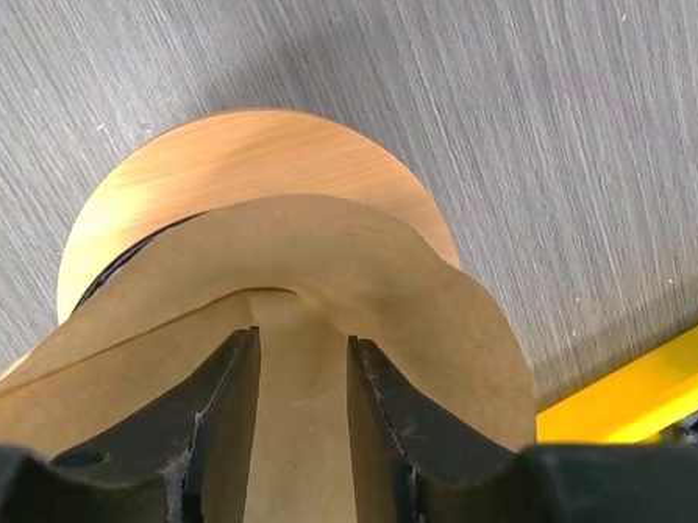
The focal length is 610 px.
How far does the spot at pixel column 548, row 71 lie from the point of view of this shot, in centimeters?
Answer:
31.9 cm.
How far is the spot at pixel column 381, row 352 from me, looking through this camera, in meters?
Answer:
0.130 m.
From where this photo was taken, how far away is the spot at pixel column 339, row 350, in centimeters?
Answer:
14.4 cm.
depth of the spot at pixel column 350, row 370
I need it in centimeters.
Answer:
13.1 cm.
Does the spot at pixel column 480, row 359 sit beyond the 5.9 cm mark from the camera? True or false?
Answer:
True.
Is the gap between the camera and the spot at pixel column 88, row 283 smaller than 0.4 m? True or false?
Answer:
True.
